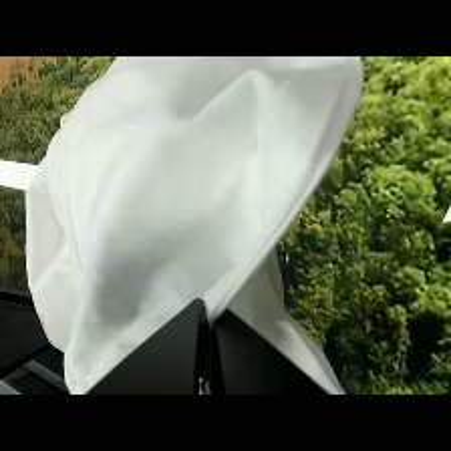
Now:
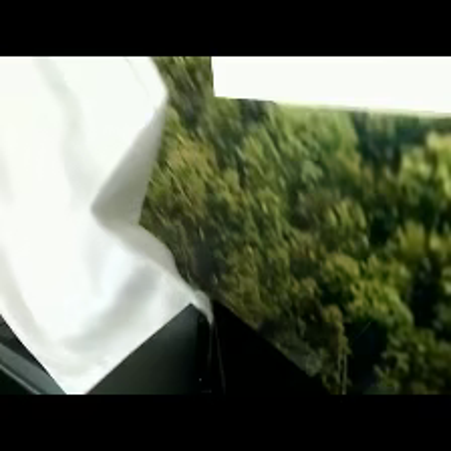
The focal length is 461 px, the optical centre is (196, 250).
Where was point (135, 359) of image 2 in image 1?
on the gripper
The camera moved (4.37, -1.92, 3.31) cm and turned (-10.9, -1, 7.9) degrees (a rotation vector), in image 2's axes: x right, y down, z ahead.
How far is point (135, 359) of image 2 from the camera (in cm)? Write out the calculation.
Match in image 1: it moves with the camera, so can't triangulate
Estimated depth ≈ 14.4 cm
